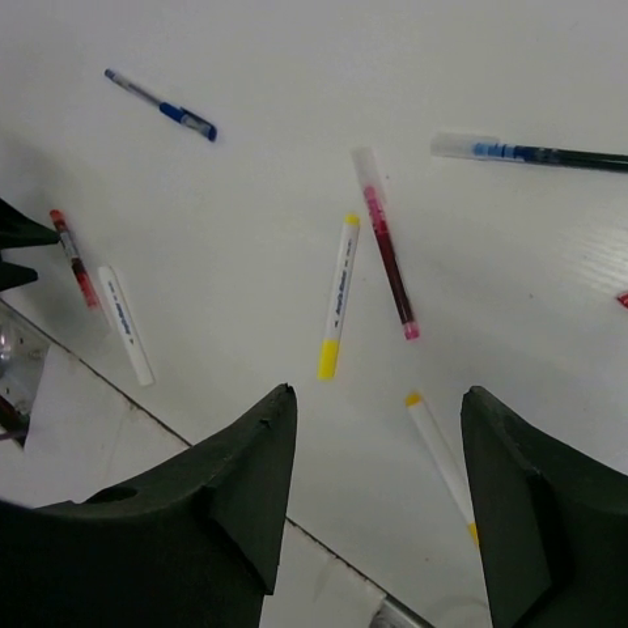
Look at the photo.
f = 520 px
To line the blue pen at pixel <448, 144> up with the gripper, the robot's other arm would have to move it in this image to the left.
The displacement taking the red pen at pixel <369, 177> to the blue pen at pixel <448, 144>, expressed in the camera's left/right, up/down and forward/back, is 5 cm to the right, 2 cm up and 2 cm back.
